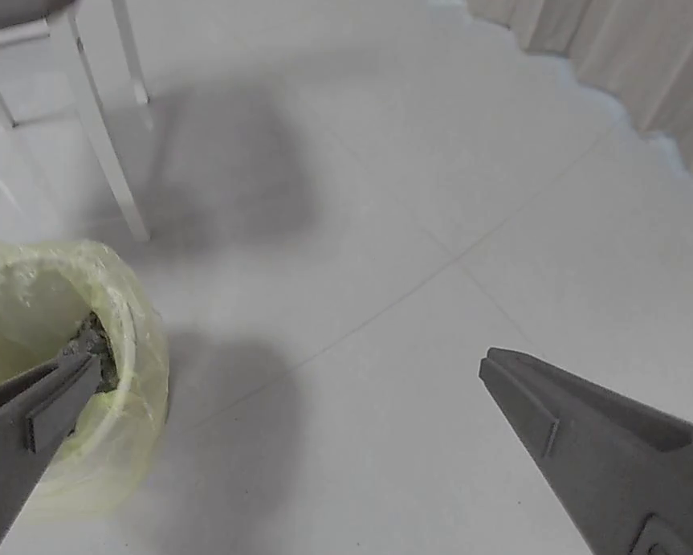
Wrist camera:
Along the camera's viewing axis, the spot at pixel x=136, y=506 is 577 millimeters out.
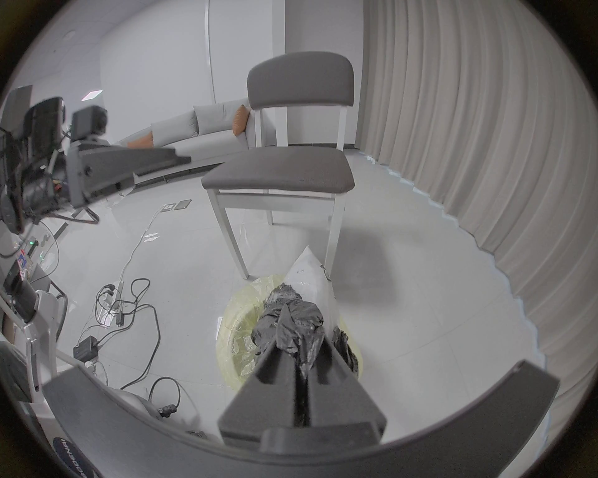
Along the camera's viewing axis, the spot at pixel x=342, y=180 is 302 millimeters out.
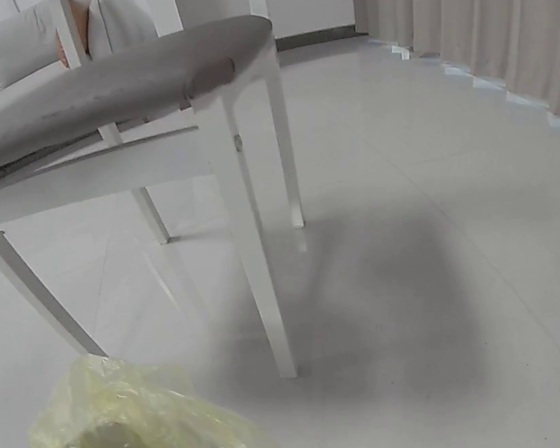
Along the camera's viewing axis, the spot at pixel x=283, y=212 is 849 millimeters out.
